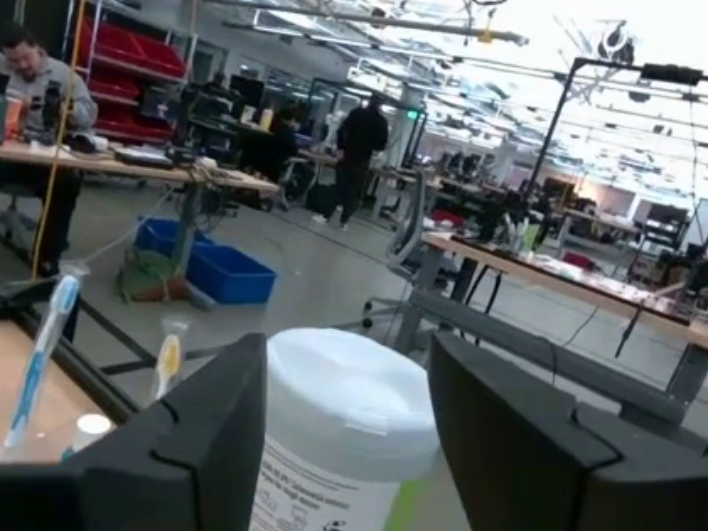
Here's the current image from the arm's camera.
Question: Tell me how far into the scene the tub lid at (343, 410) sits, measured from the camera. Answer in m. Return JSON.
Answer: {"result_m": 0.25}

Question: What's the depth of the surface at (516, 337) in this frame (m)? Return JSON.
Answer: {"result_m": 2.60}

Question: Has the surface at (599, 444) got more than 0.03 metres of space between it and the camera? Return JSON.
Answer: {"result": true}

Question: Estimate the distance between the camera and the toothbrush at (41, 368). Answer in m. Return JSON.
Answer: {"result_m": 0.40}

Question: What distance separates the surface at (646, 289) from the camera (m)? Return JSON.
Answer: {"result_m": 2.72}

Question: Could you estimate how far the surface at (160, 268) is from the camera (m)? Return JSON.
Answer: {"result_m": 3.04}

Question: How far into the scene is the surface at (531, 509), counting from the camera (m)? Return JSON.
Answer: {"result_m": 0.07}

Question: How far away does the surface at (582, 351) sit from the point where this was shot (m)? Return JSON.
Answer: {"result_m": 2.66}

